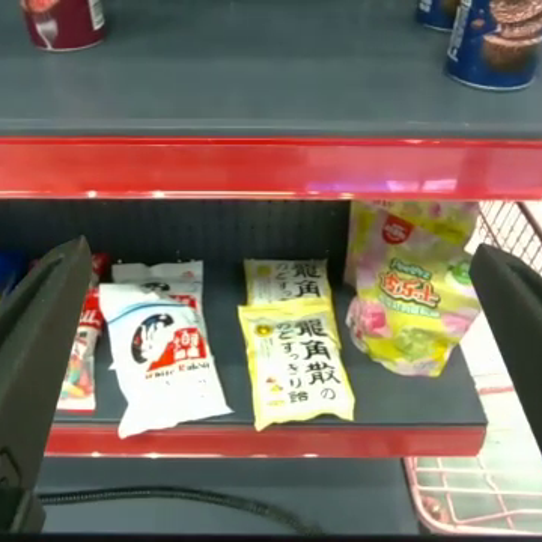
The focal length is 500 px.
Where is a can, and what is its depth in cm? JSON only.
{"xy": [53, 32], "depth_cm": 39.1}
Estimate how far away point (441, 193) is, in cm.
31.7
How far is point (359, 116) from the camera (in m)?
0.316
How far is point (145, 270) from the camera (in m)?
0.722
